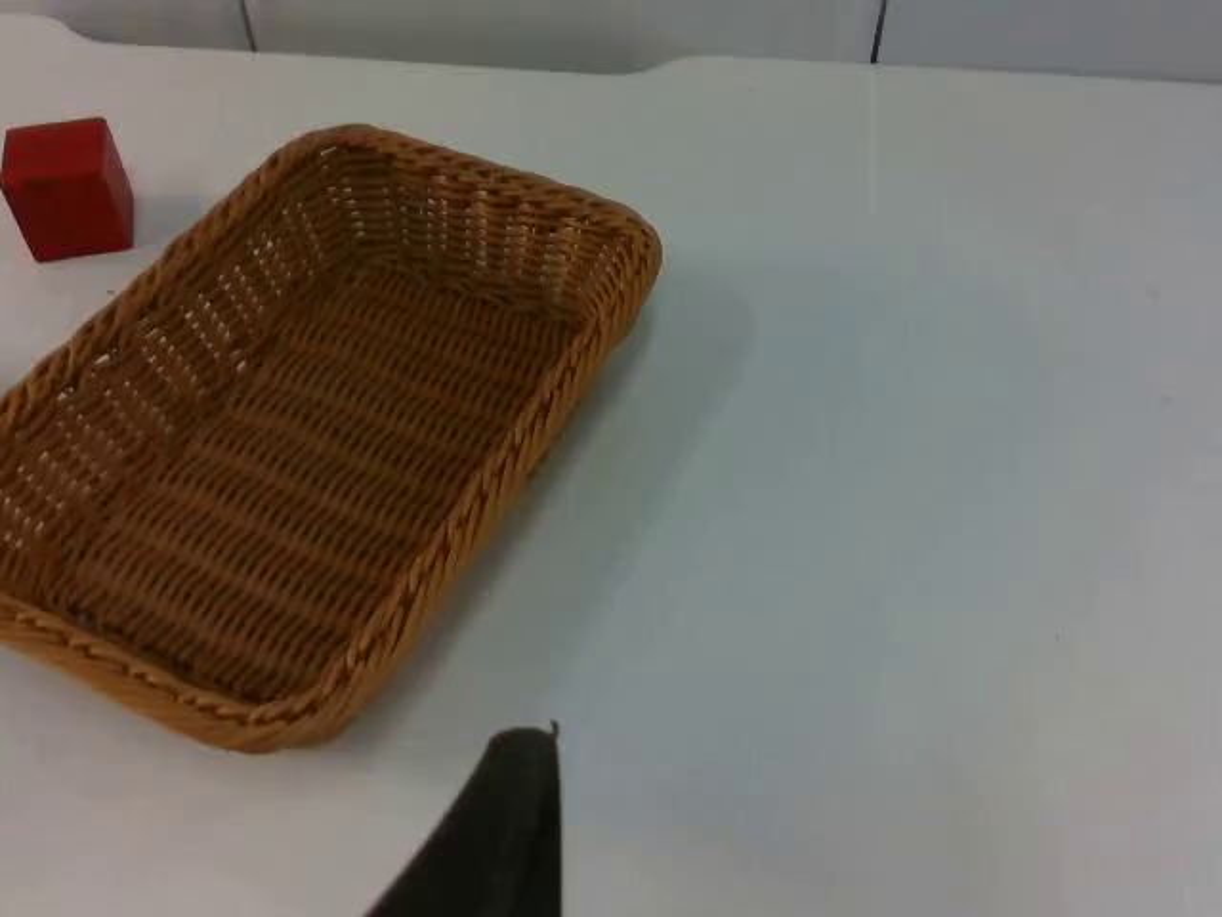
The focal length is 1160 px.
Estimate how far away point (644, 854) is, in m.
0.401
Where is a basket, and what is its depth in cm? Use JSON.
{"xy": [256, 469], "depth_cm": 50.0}
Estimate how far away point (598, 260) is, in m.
0.531
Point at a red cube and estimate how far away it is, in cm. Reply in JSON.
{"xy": [65, 186], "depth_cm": 57.3}
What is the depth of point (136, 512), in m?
0.484
